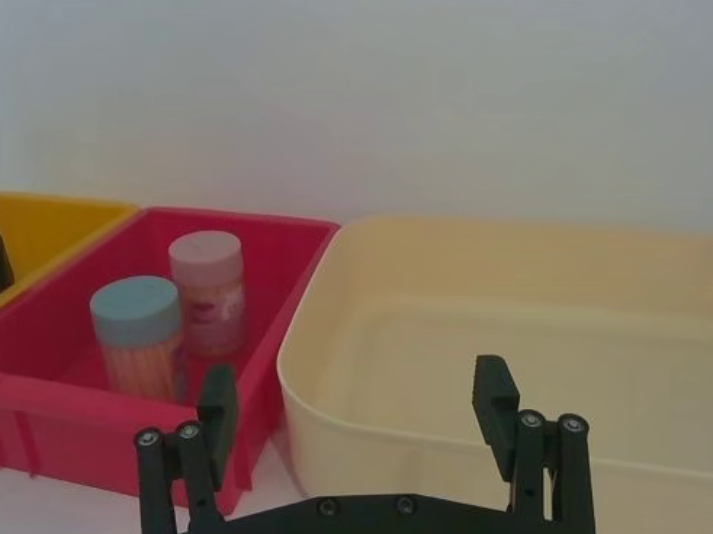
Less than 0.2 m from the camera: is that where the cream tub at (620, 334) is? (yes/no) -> no
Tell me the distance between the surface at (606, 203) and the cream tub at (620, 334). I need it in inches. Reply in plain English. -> Going straight from the surface at (606, 203) to the cream tub at (620, 334) covers 4.3 in.
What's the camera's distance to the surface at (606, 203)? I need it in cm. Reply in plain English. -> The surface at (606, 203) lies at roughly 47.5 cm from the camera.
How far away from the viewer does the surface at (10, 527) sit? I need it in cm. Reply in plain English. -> Along the camera's viewing axis, the surface at (10, 527) is 28.9 cm out.
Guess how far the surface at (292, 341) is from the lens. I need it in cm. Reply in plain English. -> The depth of the surface at (292, 341) is 31.3 cm.
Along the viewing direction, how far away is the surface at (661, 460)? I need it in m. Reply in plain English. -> The surface at (661, 460) sits 0.342 m from the camera.
